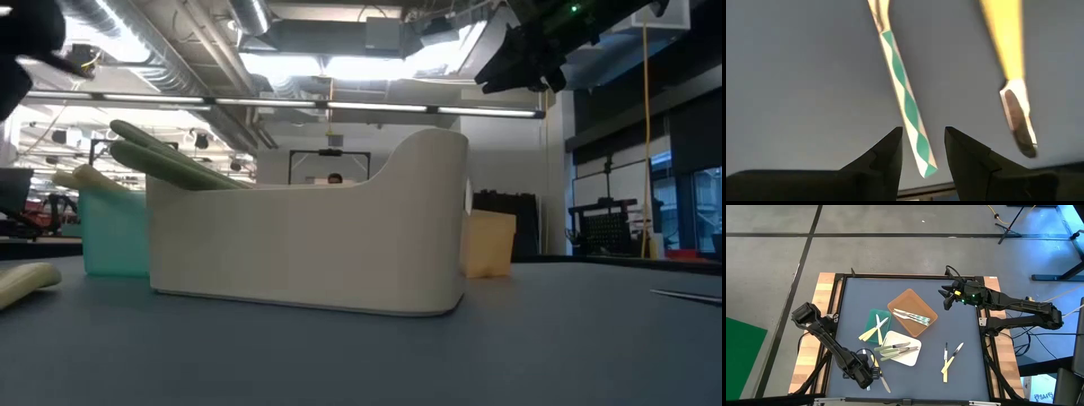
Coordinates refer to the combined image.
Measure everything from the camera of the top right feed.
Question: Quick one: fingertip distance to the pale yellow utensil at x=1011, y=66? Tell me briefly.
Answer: Around 75 millimetres to the pale yellow utensil at x=1011, y=66.

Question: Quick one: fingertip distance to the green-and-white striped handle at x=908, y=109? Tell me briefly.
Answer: Around 26 millimetres to the green-and-white striped handle at x=908, y=109.

